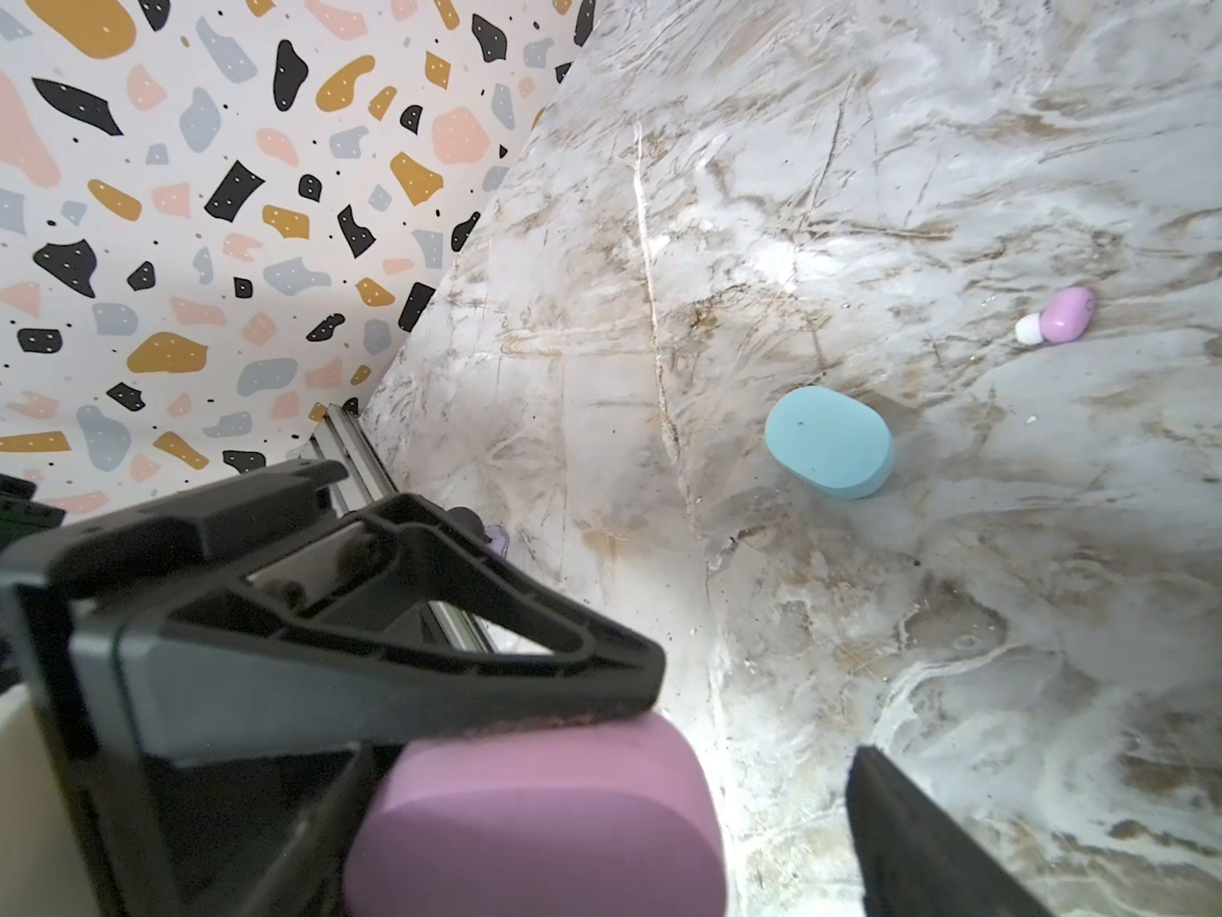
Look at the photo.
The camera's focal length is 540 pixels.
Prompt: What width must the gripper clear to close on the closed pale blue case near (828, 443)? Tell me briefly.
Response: Approximately 4.2 centimeters.

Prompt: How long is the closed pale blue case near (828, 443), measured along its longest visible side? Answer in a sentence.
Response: I'd put the closed pale blue case near (828, 443) at 6.0 centimeters.

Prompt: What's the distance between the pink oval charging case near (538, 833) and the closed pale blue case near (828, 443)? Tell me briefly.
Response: About 21.1 centimeters apart.

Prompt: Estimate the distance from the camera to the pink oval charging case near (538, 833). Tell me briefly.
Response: Approximately 7.6 centimeters.

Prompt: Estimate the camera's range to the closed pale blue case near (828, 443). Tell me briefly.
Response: Looks like 24.6 centimeters.

